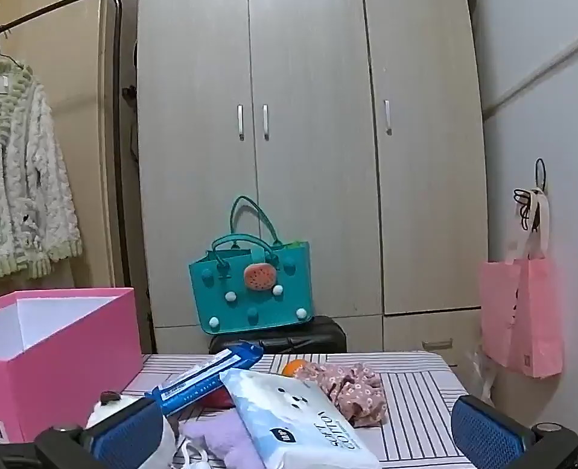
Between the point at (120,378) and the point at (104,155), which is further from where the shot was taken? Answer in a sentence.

The point at (104,155) is further.

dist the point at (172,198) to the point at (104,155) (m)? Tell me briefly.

Looks like 0.34 m.

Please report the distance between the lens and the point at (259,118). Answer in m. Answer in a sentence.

I'd say 1.30 m.

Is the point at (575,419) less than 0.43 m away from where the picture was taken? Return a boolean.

false

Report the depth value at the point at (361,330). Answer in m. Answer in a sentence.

Its depth is about 1.34 m.

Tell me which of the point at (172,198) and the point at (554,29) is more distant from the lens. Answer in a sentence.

The point at (172,198) is further.

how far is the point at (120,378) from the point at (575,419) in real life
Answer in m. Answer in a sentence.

I get 0.89 m.

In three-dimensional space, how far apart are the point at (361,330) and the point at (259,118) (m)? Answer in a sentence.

I'd say 0.71 m.

